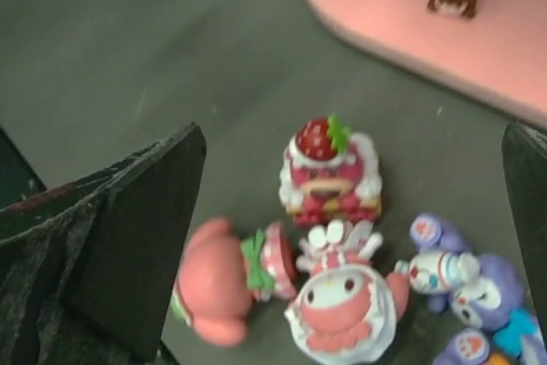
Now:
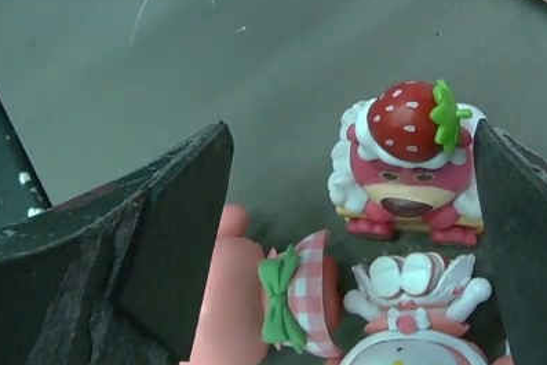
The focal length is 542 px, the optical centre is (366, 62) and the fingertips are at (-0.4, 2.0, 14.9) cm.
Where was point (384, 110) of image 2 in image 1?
[303, 134]
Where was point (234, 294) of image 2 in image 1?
[227, 265]
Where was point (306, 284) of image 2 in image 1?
[270, 248]
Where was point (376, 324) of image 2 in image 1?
[316, 268]
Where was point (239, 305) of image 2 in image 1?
[231, 271]
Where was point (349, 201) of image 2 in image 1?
[292, 200]
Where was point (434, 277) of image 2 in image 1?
[346, 232]
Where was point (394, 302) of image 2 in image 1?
[324, 252]
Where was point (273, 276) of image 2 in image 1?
[250, 248]
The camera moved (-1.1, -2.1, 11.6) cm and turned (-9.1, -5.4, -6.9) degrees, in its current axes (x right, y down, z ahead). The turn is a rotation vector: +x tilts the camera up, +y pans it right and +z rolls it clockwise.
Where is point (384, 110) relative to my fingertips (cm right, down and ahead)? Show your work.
Same point in image 1: (303, 134)
Lens distortion: small
With the camera's turn undone = (303, 134) rotated by (9.1, 5.4, 6.9) degrees = (352, 43)
Disparity in y = 43 - 110 = -67 px
Pixels from centre = 43 - 62 = -19 px
Depth = (focal length * move down - pixels from centre * move ahead) / disparity = (542 * (-2.1) - (-19) * 11.6) / (-67) = (-1138.2 - (-220.4)) / (-67) = -917.8 / (-67) = 13.7 cm
Right of the camera = (x - centre x) * depth / focal length = (384 - 366) * 13.7 / 542 = 0.5 cm
Down from the camera = (y - centre y) * depth / focal length = (110 - 62) * 13.7 / 542 = 1.2 cm
From the fingertips = (right, down, depth) - fingertips = (0.5, 1.2, 13.7) - (-0.4, 2.0, 14.9) = (0.9, -0.8, -1.2) cm
Between the fingers? maybe
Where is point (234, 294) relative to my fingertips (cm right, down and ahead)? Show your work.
Same point in image 1: (227, 265)
Lens distortion: small
With the camera's turn undone = (227, 265) rotated by (9.1, 5.4, 6.9) degrees = (268, 155)
Disparity in y = 155 - 294 = -139 px
Pixels from centre = 155 - 62 = 93 px
Depth = (focal length * move down - pixels from centre * move ahead) / disparity = (542 * (-2.1) - 93 * 11.6) / (-139) = (-1138.2 - 1078.8) / (-139) = -2217 / (-139) = 15.9 cm
Right of the camera = (x - centre x) * depth / focal length = (234 - 366) * 15.9 / 542 = -3.9 cm
Down from the camera = (y - centre y) * depth / focal length = (294 - 62) * 15.9 / 542 = 6.8 cm
From the fingertips = (right, down, depth) - fingertips = (-3.9, 6.8, 15.9) - (-0.4, 2.0, 14.9) = (-3.5, 4.8, 1.0) cm
Between the fingers? no
